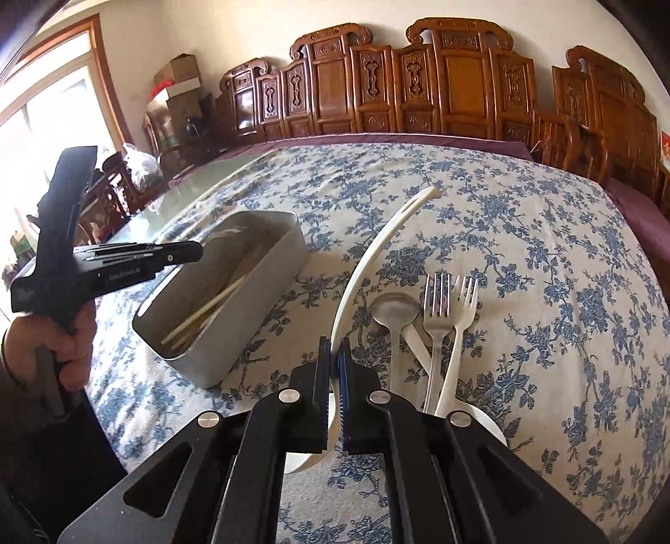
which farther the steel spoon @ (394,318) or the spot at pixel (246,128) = The spot at pixel (246,128)
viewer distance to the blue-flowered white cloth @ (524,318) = 19.1 cm
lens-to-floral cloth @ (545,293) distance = 20.2 cm
